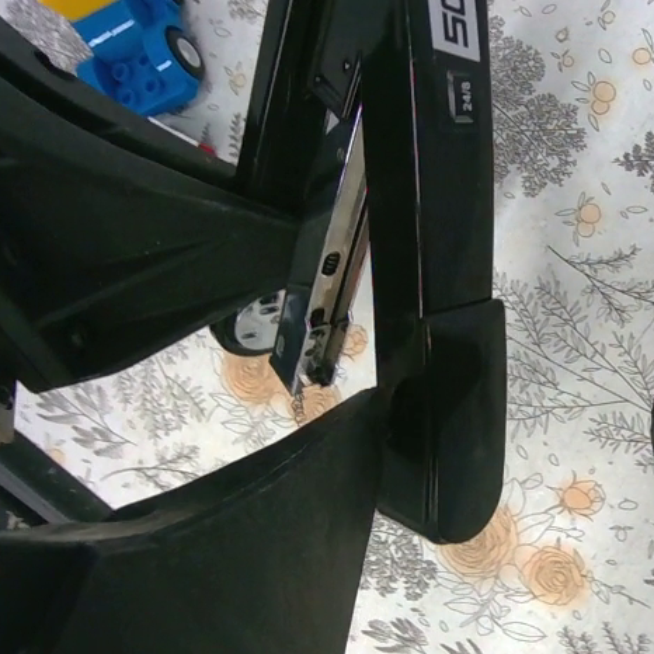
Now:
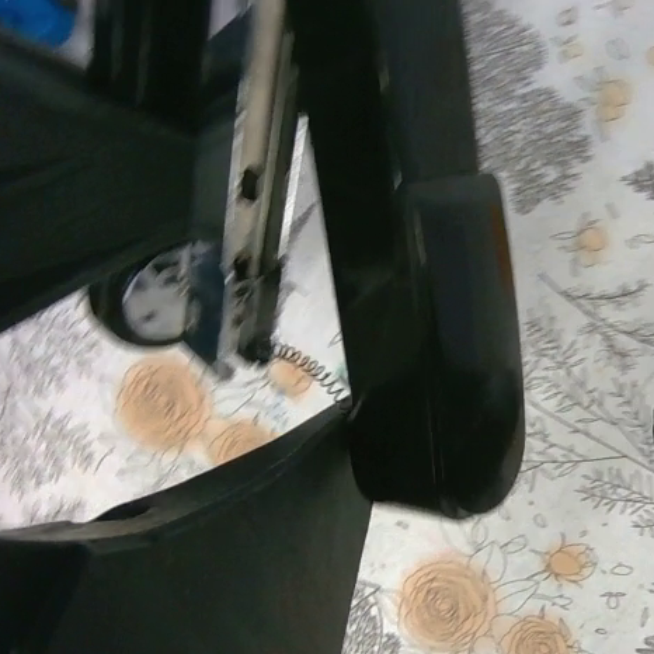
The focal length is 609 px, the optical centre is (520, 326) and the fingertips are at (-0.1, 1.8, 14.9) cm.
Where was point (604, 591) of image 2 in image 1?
[613, 524]
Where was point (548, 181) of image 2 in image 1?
[551, 168]
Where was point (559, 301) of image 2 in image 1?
[563, 267]
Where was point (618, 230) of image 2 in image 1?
[612, 204]
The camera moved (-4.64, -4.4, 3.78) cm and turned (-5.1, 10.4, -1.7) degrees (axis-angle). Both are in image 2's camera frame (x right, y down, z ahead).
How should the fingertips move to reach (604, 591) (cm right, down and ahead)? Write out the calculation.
In image 1: (613, 524)
Lens distortion: small
Corrected for the turn = (613, 524) rotated by (5.1, -10.4, 1.7) degrees = (496, 465)
Shift in y = 465 - 591 = -126 px
Pixels from centre = 465 - 326 = 139 px
Depth = (focal length * move down - pixels from centre * move ahead) / shift = (609 * (-4.4) - 139 * 3.78) / (-126) = (-2679.6 - 525.42) / (-126) = -3205.02 / (-126) = 25.4 cm
Right of the camera = (x - centre x) * depth / focal length = (604 - 520) * 25.4 / 609 = 3.5 cm
Down from the camera = (y - centre y) * depth / focal length = (591 - 326) * 25.4 / 609 = 11.1 cm
From the fingertips = (right, down, depth) - fingertips = (3.5, 11.1, 25.4) - (-0.1, 1.8, 14.9) = (3.6, 9.3, 10.5) cm
If I closed now, would that point be between the fingertips? no
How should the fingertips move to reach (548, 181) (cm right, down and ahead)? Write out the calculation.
In image 1: (551, 168)
Lens distortion: small
Corrected for the turn = (551, 168) rotated by (5.1, -10.4, 1.7) degrees = (445, 107)
Shift in x = 445 - 548 = -103 px
Pixels from centre = 445 - 520 = -75 px
Depth = (focal length * move right - pixels from centre * move ahead) / shift = (609 * (-4.64) - (-75) * 3.78) / (-103) = (-2825.76 - (-283.5)) / (-103) = -2542.26 / (-103) = 24.7 cm
Right of the camera = (x - centre x) * depth / focal length = (548 - 520) * 24.7 / 609 = 1.1 cm
Down from the camera = (y - centre y) * depth / focal length = (181 - 326) * 24.7 / 609 = -5.9 cm
From the fingertips = (right, down, depth) - fingertips = (1.1, -5.9, 24.7) - (-0.1, 1.8, 14.9) = (1.2, -7.7, 9.8) cm
If I closed now, would that point be between the fingertips? no
